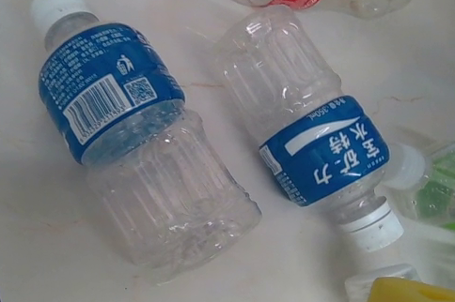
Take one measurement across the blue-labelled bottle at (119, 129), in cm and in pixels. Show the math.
Actual span ≈ 6.0 cm
Opposite edges: (75, 158), (181, 90)
Apparent span = √((181 - 75)² + (158 - 90)²) = 126 px
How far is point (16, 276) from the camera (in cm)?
17.3
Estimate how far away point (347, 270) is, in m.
0.25
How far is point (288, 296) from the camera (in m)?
0.22
